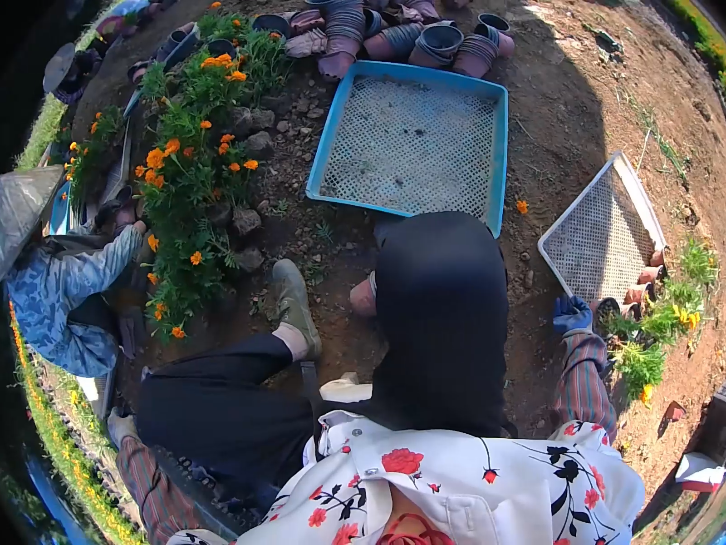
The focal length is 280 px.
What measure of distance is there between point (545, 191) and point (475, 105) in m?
0.281

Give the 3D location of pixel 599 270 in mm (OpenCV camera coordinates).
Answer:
(603, -17, 522)

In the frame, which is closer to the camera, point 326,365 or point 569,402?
point 569,402

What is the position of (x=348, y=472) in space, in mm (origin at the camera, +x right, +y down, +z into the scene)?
(-16, 185, 210)

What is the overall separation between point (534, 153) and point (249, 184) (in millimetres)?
699

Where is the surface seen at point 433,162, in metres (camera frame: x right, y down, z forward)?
(0.159, -0.255, 0.595)

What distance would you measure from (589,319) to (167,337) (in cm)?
91.0

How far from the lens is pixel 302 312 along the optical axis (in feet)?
2.003

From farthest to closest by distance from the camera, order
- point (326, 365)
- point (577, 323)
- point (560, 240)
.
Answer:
point (326, 365), point (560, 240), point (577, 323)

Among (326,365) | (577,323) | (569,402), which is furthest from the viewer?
(326,365)

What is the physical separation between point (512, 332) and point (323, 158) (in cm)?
58.9

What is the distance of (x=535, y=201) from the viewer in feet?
1.887

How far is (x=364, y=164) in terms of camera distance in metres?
0.593

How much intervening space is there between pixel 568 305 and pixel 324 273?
22.89 inches

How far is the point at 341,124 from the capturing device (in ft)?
1.956

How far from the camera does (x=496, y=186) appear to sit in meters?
0.549

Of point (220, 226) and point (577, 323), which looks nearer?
point (577, 323)

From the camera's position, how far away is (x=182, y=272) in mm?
516

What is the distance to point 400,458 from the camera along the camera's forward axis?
0.689 feet

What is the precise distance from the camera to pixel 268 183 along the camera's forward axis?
596 mm

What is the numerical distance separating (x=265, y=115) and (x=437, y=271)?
558 millimetres

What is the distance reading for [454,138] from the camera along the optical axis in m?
0.589

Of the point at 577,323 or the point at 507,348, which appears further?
the point at 507,348
